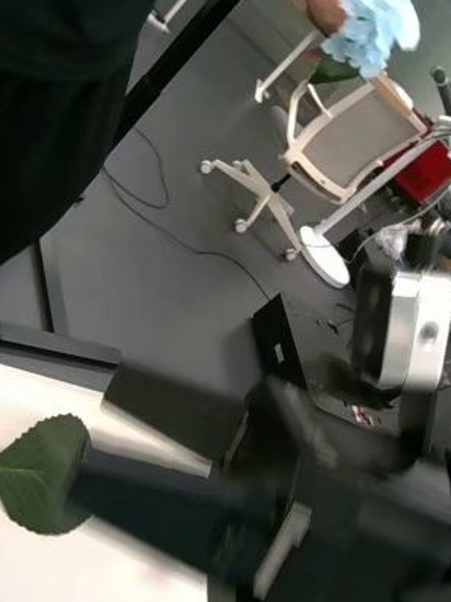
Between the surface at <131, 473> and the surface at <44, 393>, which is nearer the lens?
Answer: the surface at <131, 473>
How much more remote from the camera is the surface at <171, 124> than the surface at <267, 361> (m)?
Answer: 0.97 metres
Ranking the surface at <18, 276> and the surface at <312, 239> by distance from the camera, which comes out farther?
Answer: the surface at <312, 239>
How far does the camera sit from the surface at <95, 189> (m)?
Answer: 2.35 metres
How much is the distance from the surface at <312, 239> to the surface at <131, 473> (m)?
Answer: 3.64 metres
